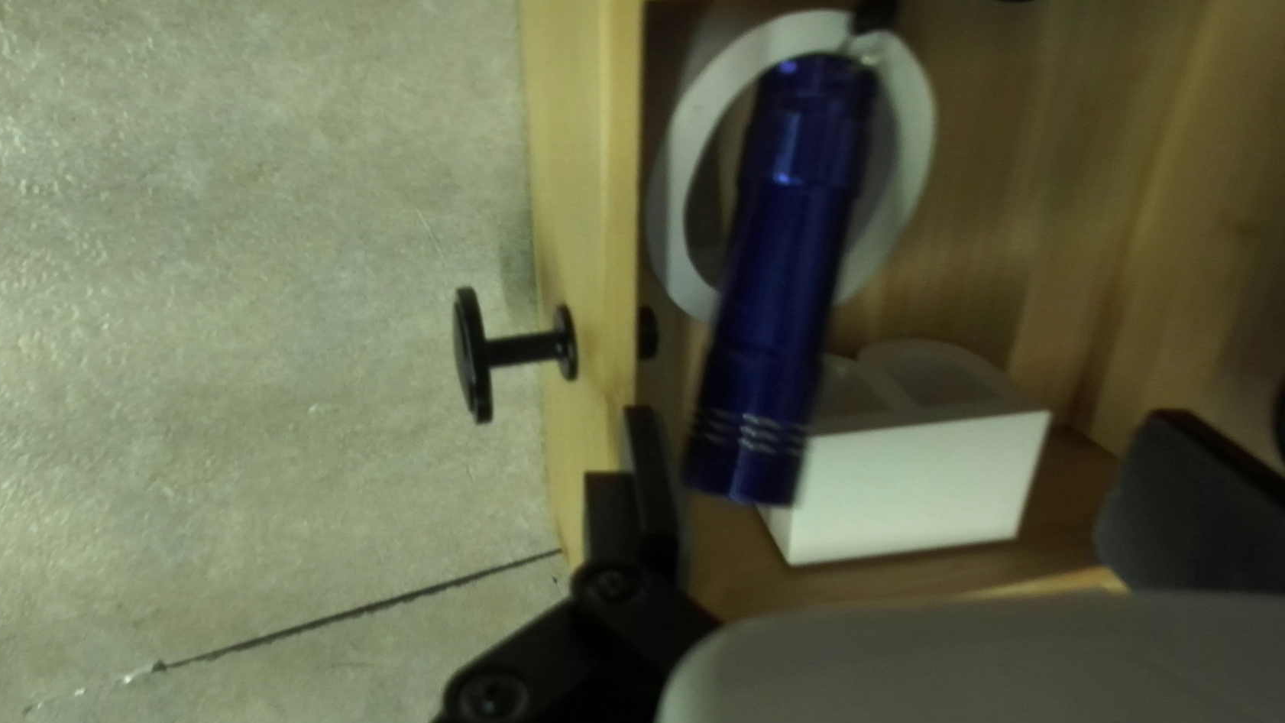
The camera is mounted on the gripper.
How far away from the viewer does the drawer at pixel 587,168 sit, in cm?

about 14.2 cm

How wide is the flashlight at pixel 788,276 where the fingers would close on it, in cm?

about 2.1 cm

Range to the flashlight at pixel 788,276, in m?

about 0.156 m

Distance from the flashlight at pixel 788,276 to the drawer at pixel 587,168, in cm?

about 4.5 cm

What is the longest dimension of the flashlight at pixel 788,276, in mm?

about 86 mm

